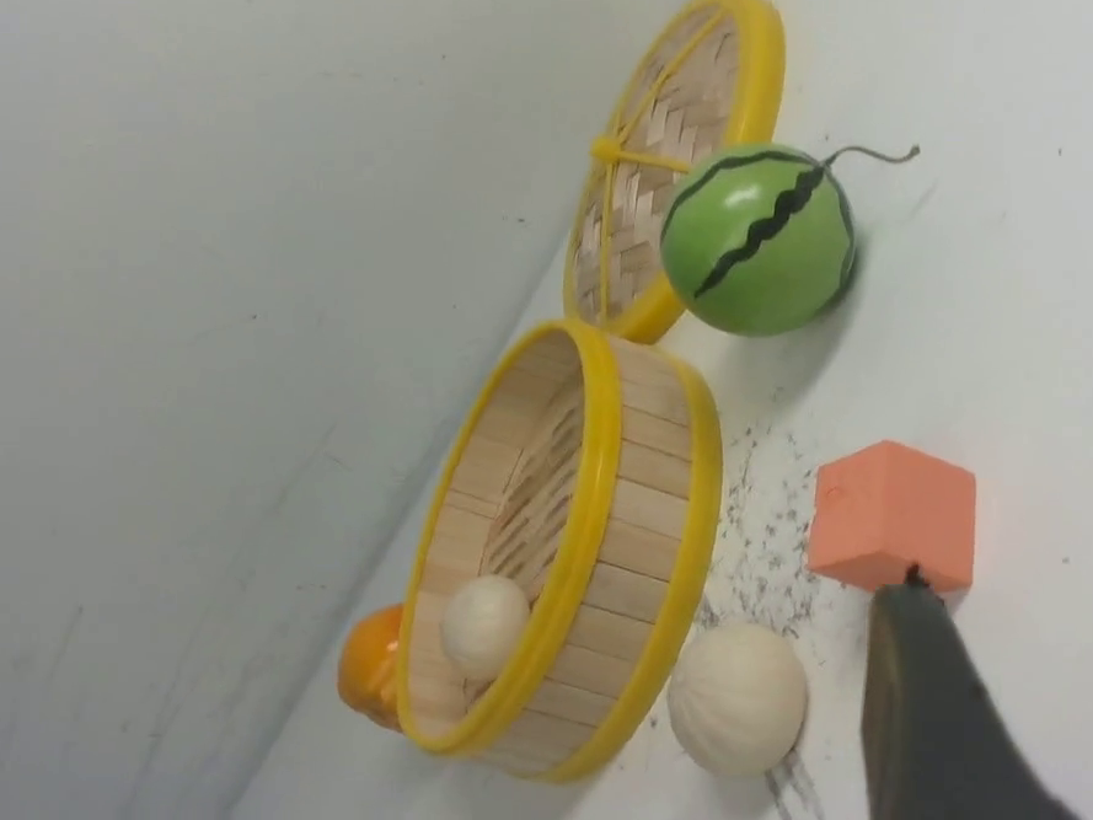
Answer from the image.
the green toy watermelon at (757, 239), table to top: 0.071 m
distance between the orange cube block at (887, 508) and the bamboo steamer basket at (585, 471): 0.163 m
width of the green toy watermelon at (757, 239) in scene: 0.074 m
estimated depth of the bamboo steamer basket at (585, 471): 0.466 m
